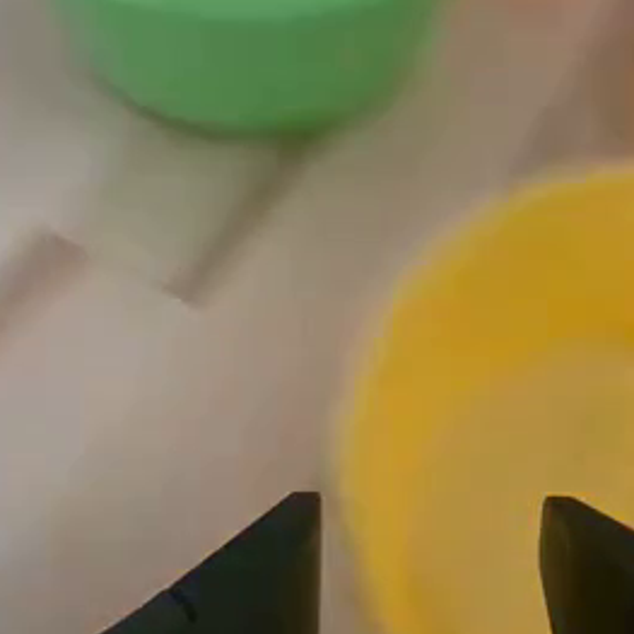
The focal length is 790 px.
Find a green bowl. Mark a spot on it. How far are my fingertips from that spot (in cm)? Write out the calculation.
Where the fingertips would meet: pixel (436, 526), depth ≈ 10.9 cm
Green bowl: pixel (249, 39), depth ≈ 16.2 cm
Ahead = object depth - fingertip depth = 16.2 - 10.9 = 5.3 cm
Right of the fingertips ≈ -3.4 cm
Down from the fingertips ≈ -9.2 cm
Distance = √(ahead² + right² + down²) = √(5.3² + (-3.4)² + (-9.2)²) = 11.1 cm
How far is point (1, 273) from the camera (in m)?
0.17
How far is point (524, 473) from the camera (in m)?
0.15
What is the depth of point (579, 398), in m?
0.16
